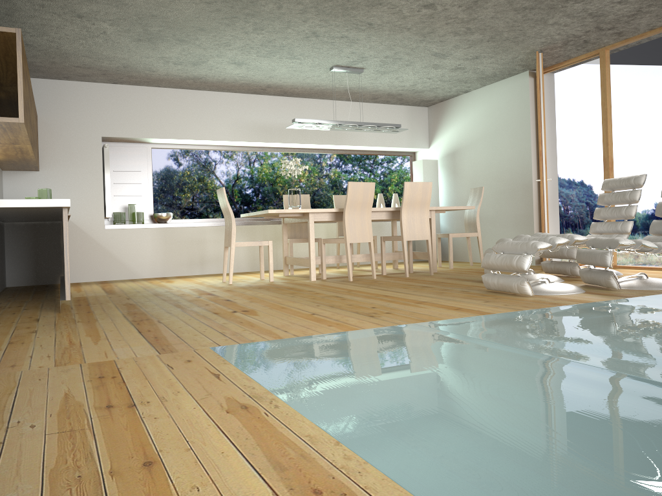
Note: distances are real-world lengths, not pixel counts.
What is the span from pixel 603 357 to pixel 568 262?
3527mm

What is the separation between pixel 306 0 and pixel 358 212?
2.16 m

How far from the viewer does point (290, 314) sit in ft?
11.9

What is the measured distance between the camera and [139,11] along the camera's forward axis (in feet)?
16.1

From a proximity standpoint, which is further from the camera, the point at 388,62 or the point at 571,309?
the point at 388,62

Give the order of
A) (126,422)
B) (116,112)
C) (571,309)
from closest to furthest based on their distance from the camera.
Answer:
(126,422) < (571,309) < (116,112)

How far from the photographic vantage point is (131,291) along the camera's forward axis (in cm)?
554

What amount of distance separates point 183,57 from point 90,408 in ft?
16.8

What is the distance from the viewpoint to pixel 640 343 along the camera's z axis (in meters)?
2.41

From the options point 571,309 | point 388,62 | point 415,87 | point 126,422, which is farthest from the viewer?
point 415,87

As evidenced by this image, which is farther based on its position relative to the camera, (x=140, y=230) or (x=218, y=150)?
(x=218, y=150)

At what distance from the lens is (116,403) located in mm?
1795

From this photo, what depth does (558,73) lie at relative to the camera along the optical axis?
69.2ft

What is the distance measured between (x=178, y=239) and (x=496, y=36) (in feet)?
14.8

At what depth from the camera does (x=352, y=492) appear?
1.13m

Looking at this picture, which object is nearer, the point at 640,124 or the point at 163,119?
the point at 640,124

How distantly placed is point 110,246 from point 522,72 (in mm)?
5605

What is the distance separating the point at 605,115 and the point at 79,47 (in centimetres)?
562

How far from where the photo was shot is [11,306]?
181 inches

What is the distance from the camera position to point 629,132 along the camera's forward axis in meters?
6.10

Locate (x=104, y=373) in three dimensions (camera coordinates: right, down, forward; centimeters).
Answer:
(-87, 55, 220)

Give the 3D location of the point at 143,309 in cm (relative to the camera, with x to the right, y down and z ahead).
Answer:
(-134, 57, 411)

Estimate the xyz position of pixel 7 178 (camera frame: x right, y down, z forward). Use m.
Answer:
(-3.75, -0.61, 6.64)
